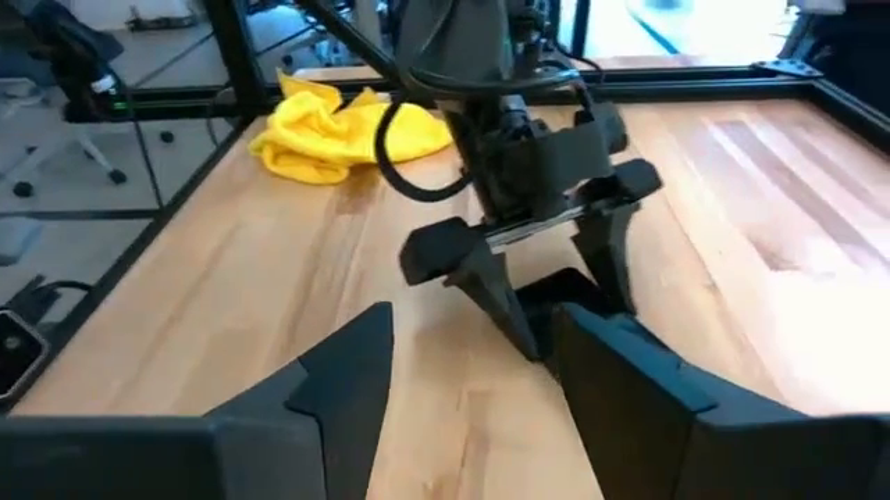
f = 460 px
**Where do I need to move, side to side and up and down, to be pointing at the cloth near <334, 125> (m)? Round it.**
0.13 meters to the left / 0.01 meters up

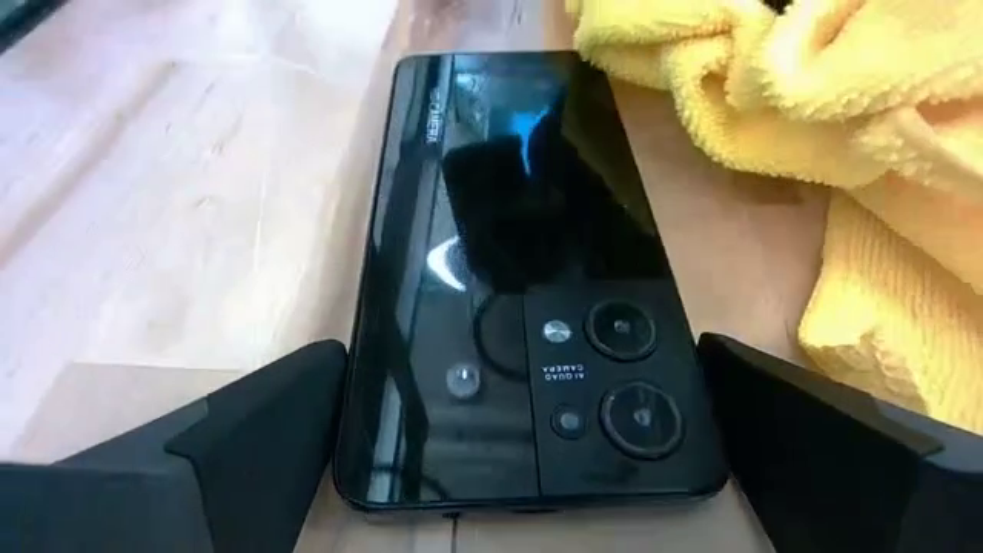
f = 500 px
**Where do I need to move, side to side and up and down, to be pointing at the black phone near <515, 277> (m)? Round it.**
0.01 meters to the left / 0.02 meters up

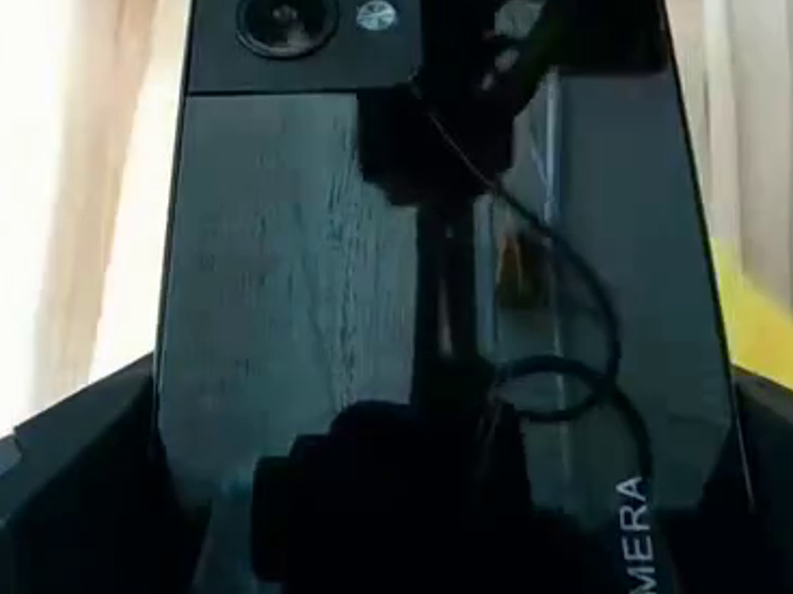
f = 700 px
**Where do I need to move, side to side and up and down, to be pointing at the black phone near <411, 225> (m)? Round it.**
0.00 meters to the left / 0.03 meters up

